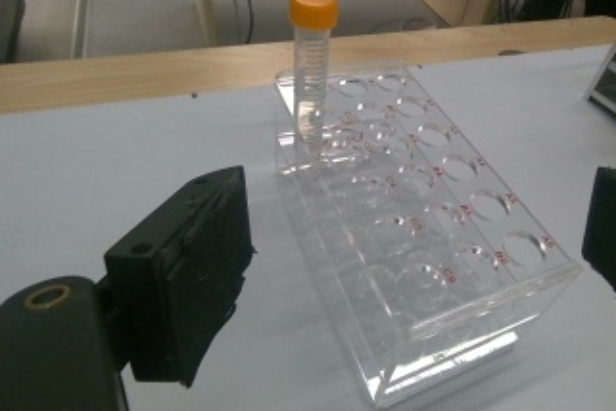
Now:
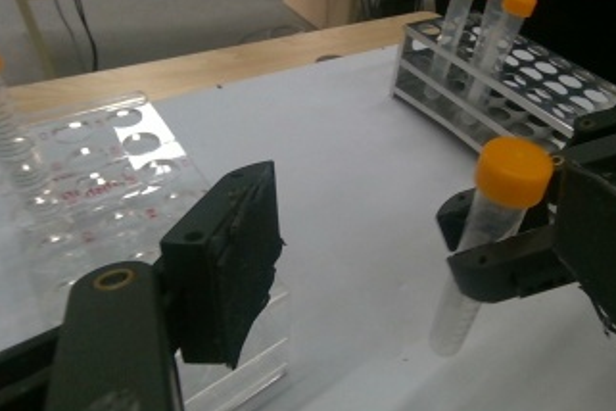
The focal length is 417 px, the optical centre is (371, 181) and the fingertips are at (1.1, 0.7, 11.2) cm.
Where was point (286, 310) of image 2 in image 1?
[562, 287]
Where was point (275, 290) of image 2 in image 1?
[564, 267]
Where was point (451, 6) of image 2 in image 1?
out of view
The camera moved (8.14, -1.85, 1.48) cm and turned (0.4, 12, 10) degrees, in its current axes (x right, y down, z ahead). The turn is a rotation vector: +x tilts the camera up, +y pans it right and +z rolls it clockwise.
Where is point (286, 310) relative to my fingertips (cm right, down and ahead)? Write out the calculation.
Same point in image 1: (562, 287)
Lens distortion: small
Without the rotation = (562, 287) rotated by (-0.4, -12, -10) degrees = (479, 257)
Disparity in x = 479 − 286 = 193 px
Pixels from centre = 479 − 371 = 108 px
Depth = (focal length × move right − pixels from centre × move ahead) / disparity = (417 × 8.14 − 108 × 1.48) / 193 = (3394.38 − 159.84) / 193 = 3234.54 / 193 = 16.8 cm
Right of the camera = (x − centre x) × depth / focal length = (286 − 371) × 16.8 / 417 = -3.4 cm
Down from the camera = (y − centre y) × depth / focal length = (310 − 181) × 16.8 / 417 = 5.2 cm
From the fingertips = (right, down, depth) − fingertips = (-3.4, 5.2, 16.8) − (1.1, 0.7, 11.2) = (-4.5, 4.5, 5.6) cm
Between the fingers? no
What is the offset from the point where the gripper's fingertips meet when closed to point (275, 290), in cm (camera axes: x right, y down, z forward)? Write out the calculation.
Same point in image 1: (564, 267)
Lens distortion: small
Without the rotation = (564, 267) rotated by (-0.4, -12, -10) degrees = (478, 239)
Disparity in x = 478 − 275 = 203 px
Pixels from centre = 478 − 371 = 107 px
Depth = (focal length × move right − pixels from centre × move ahead) / disparity = (417 × 8.14 − 107 × 1.48) / 203 = (3394.38 − 158.36) / 203 = 3236.02 / 203 = 15.9 cm
Right of the camera = (x − centre x) × depth / focal length = (275 − 371) × 15.9 / 417 = -3.7 cm
Down from the camera = (y − centre y) × depth / focal length = (290 − 181) × 15.9 / 417 = 4.2 cm
From the fingertips = (right, down, depth) − fingertips = (-3.7, 4.2, 15.9) − (1.1, 0.7, 11.2) = (-4.8, 3.5, 4.7) cm
Between the fingers? no
